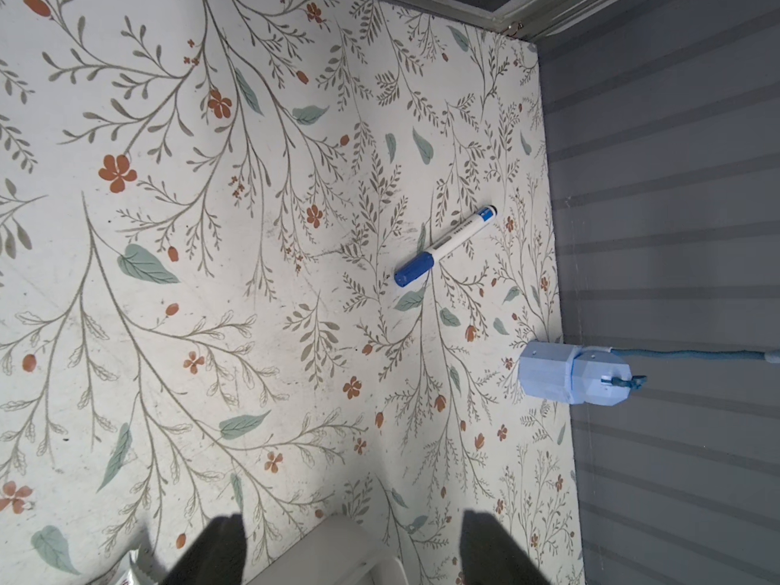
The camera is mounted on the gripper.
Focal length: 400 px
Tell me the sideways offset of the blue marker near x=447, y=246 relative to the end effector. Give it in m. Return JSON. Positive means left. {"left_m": -0.091}
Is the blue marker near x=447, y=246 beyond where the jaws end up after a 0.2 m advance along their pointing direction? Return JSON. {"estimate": true}
